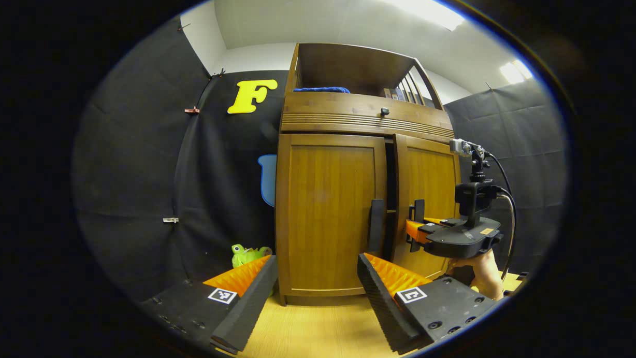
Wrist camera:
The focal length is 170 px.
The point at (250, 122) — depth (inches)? Around 34.5 inches.
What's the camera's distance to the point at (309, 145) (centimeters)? The point at (309, 145) sits about 42.4 centimeters away.
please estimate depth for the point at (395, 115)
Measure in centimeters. It's roughly 44.1 centimeters from the lens.
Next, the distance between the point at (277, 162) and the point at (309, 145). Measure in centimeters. Somewhere around 9.8 centimeters.
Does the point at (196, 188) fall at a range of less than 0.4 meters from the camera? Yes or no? no
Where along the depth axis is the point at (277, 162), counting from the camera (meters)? It's about 0.413 meters away.
